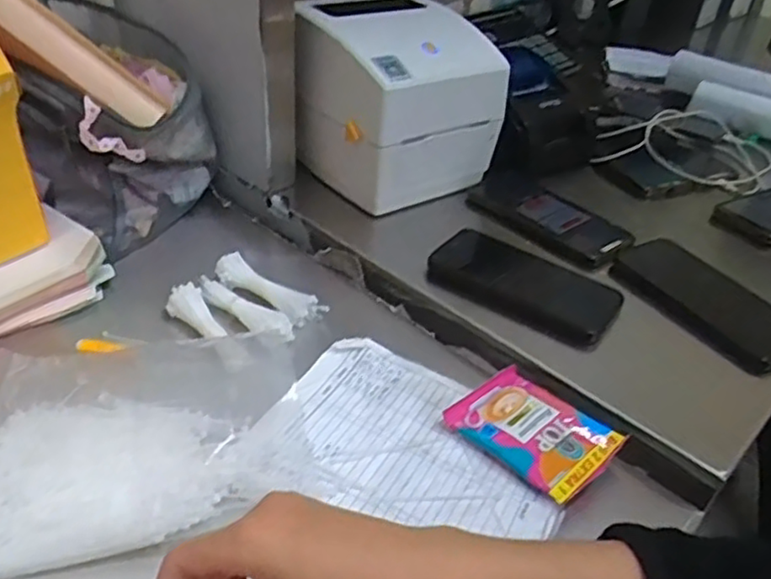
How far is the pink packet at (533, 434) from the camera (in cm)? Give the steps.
Opposite edges: (473, 389), (599, 475)
Real size: about 11.0 cm
Size in pixels = sqrt((599 - 473)^2 + (475 - 389)^2) = 153 px
Focal length: about 670 px
Depth = focal length * real size / size in pixels = 670 * 11.0 / 153 = 48.2 cm
